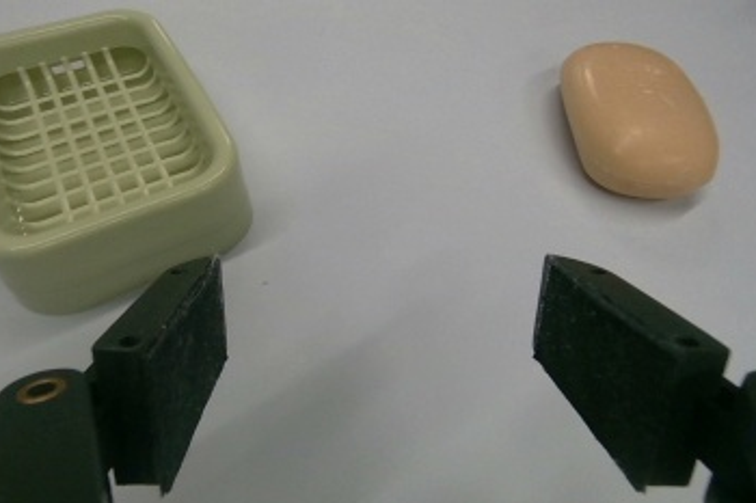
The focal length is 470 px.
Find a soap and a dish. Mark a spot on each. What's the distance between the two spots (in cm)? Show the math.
Soap: pixel (638, 119), depth ≈ 18.5 cm
Dish: pixel (221, 171), depth ≈ 15.2 cm
Difference in the image plane ≈ 16.0 cm
Depth difference = 18.5 - 15.2 = 3.3 cm
Total distance = √(difference in the image plane² + depth difference²) = √(16.0² + 3.3²) = 16.3 cm
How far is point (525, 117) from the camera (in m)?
0.221
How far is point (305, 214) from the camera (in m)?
0.184
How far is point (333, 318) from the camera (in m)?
0.158
